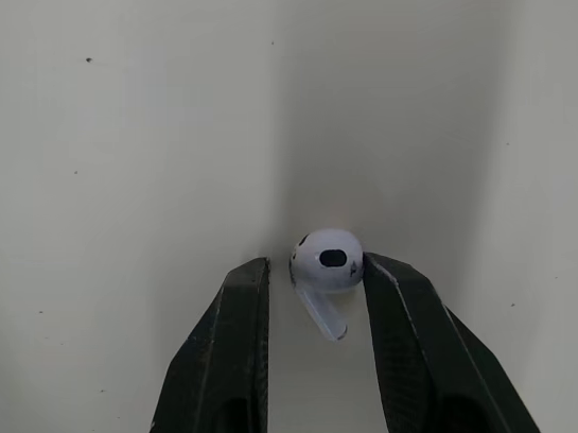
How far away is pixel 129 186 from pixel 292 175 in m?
0.040

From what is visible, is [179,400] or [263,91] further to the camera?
[263,91]

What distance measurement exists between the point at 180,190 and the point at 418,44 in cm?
6.6

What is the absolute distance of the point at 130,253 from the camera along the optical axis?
0.107 meters

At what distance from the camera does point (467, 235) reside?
109 mm

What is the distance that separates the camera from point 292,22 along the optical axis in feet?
0.305

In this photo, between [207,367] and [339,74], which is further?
[339,74]

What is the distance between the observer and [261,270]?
82 millimetres

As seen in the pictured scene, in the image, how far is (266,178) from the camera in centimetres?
10.4

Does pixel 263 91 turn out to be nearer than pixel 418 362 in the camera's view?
No

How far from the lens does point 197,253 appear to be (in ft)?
0.355

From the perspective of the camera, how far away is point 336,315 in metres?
0.106

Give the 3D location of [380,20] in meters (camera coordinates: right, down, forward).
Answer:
(0.020, -0.044, 0.094)

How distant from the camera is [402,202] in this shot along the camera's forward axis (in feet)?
0.350

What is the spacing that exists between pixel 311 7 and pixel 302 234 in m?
0.052

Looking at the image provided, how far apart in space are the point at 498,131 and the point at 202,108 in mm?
73

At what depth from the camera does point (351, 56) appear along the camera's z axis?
9.6 cm

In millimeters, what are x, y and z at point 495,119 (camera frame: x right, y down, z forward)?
(50, -24, 102)

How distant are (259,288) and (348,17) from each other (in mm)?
63

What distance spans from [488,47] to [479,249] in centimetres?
5.0

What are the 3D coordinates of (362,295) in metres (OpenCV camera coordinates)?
(0.019, 0.020, 0.107)
